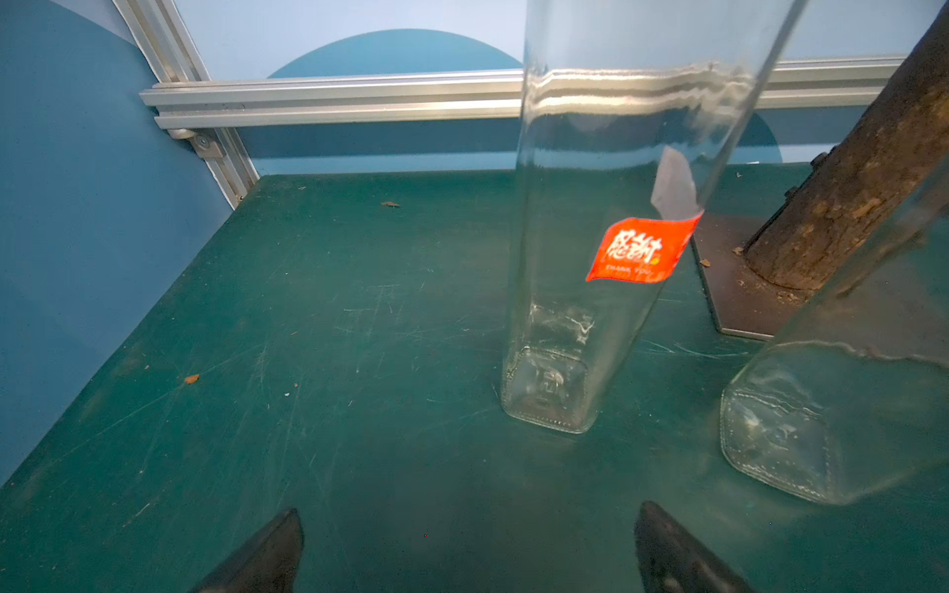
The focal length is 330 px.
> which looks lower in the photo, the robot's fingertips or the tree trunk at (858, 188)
the robot's fingertips
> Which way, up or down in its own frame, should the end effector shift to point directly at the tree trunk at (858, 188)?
up
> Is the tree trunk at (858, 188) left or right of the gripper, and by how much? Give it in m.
0.22m right
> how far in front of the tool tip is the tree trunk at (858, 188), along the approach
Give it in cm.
14cm
